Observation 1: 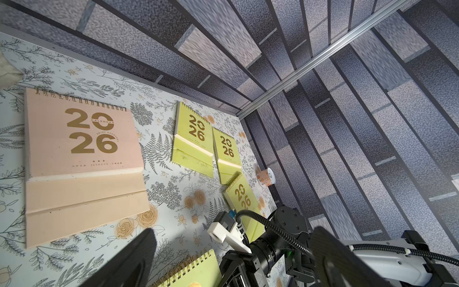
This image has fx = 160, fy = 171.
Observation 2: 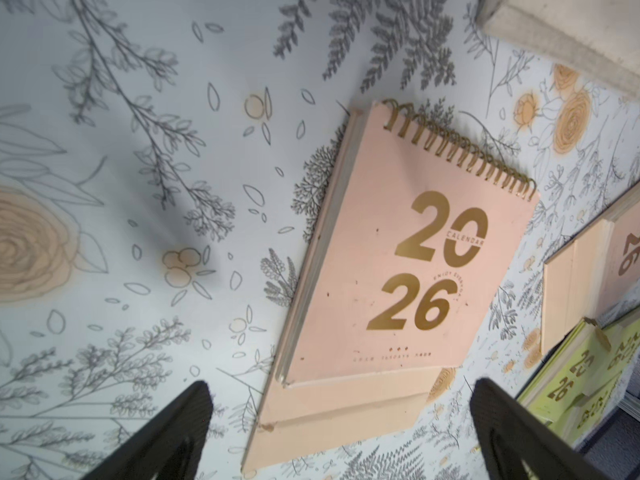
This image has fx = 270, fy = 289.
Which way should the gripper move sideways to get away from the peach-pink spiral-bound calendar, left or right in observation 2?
left
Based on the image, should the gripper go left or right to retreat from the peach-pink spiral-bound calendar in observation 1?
right
